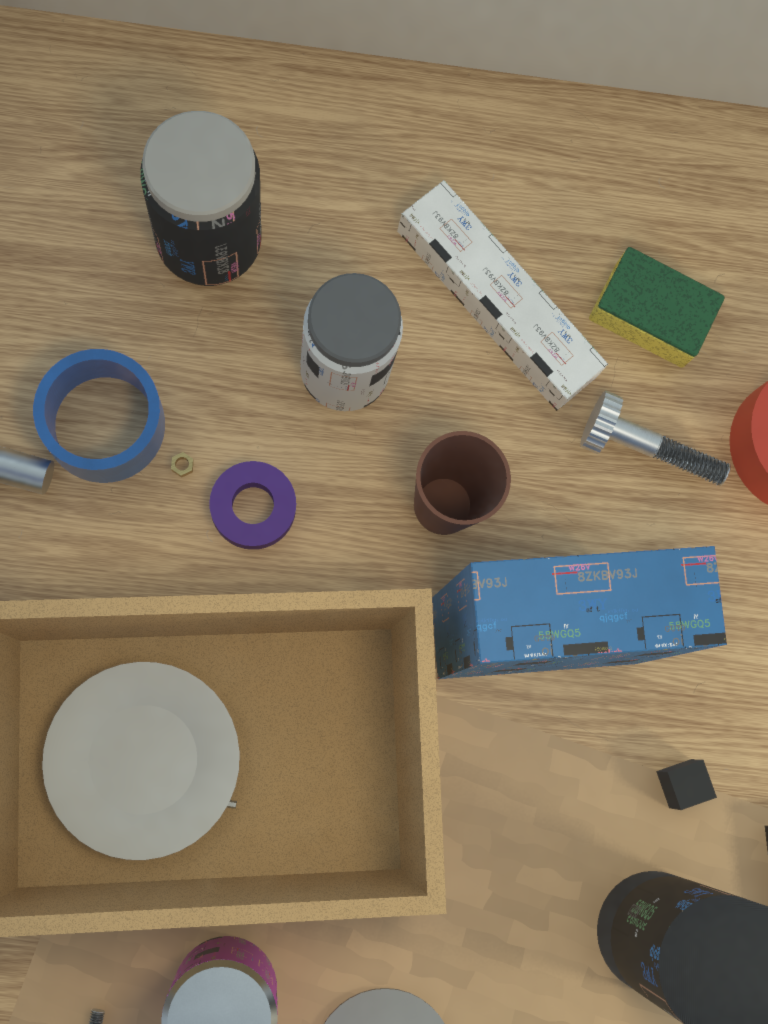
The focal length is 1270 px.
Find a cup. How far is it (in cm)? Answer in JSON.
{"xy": [460, 482], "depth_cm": 99.5}
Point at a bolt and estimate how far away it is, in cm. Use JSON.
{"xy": [646, 441], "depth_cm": 98.8}
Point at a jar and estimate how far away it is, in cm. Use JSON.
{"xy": [350, 341], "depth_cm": 88.1}
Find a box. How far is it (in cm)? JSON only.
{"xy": [500, 295], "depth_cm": 99.4}
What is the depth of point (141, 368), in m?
0.95
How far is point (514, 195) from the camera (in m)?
1.05
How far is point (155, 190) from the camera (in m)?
0.88
